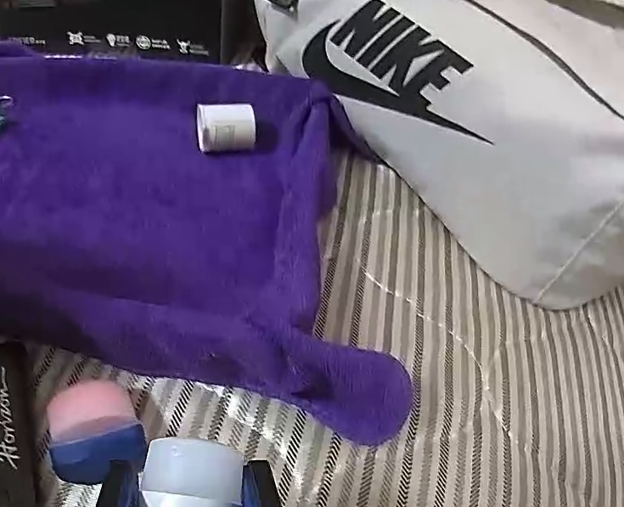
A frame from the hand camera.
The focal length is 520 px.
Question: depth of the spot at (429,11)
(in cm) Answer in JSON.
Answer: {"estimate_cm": 26.5}

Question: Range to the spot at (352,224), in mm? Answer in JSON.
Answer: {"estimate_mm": 296}

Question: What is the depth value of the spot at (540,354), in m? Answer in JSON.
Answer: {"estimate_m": 0.254}

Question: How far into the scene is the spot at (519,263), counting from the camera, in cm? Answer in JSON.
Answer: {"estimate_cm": 26.6}

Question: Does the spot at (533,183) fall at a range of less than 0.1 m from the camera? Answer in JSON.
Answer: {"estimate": false}

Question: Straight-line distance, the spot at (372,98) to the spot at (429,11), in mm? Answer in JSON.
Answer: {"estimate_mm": 64}

